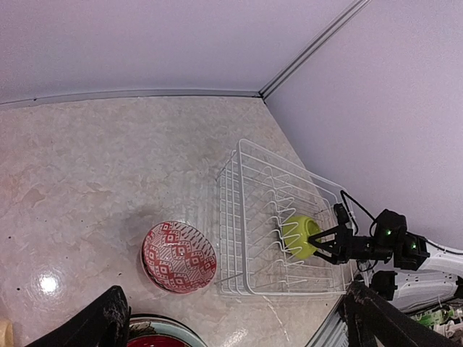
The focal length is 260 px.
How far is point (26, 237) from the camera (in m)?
0.290
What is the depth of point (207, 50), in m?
0.600
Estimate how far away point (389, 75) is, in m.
0.655
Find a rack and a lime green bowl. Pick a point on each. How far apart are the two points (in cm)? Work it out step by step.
Rack: at (265, 189), depth ≈ 67.2 cm
Lime green bowl: at (296, 234), depth ≈ 56.4 cm
Gap across the image ≈ 11.4 cm
Depth gap = 67.2 - 56.4 = 10.8 cm
Total distance = sqrt(gap across the image^2 + depth gap^2) = sqrt(11.4^2 + 10.8^2) = 15.7 cm
